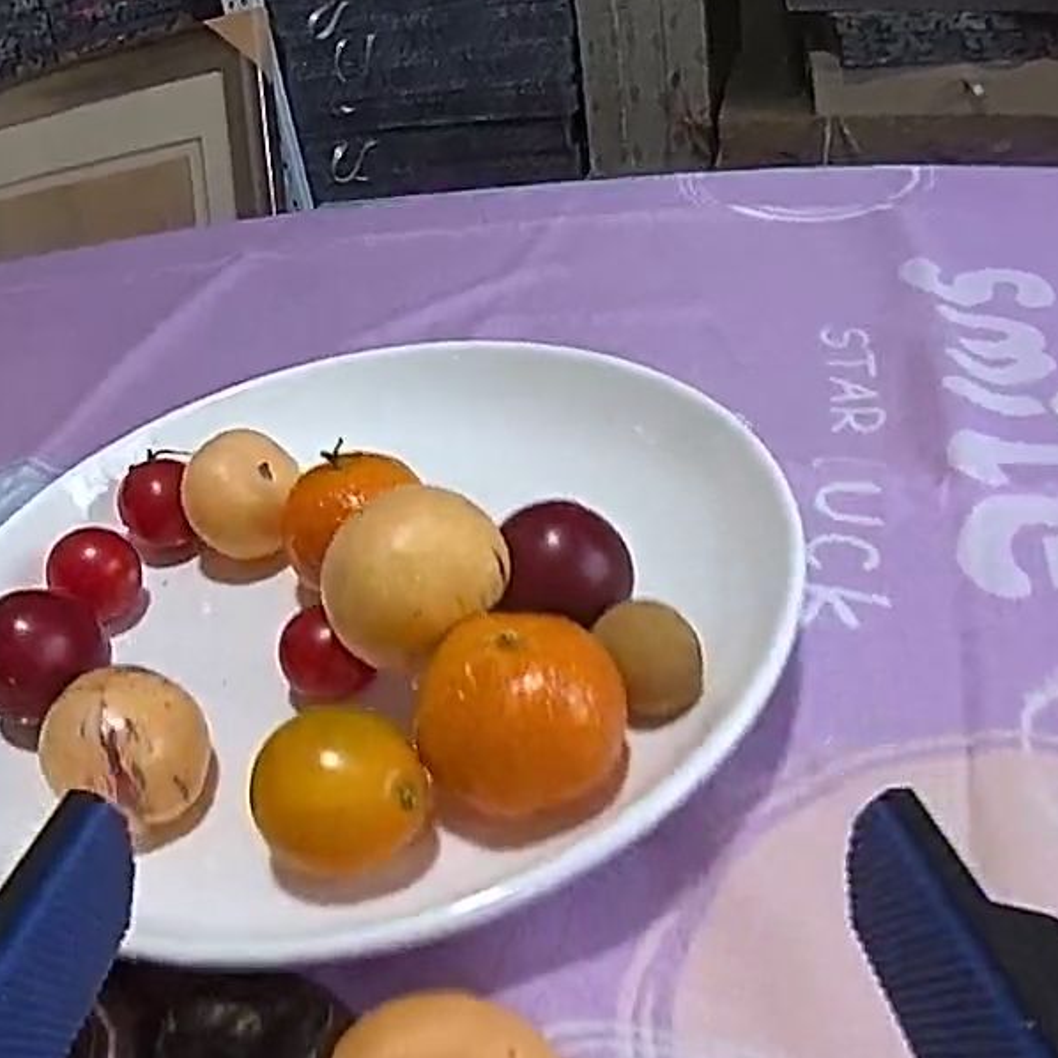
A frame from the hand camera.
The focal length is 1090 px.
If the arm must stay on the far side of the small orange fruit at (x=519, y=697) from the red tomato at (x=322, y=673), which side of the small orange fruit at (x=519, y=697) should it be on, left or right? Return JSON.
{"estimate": "right"}

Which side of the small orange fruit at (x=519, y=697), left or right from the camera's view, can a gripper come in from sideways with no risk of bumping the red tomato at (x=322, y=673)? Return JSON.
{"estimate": "right"}

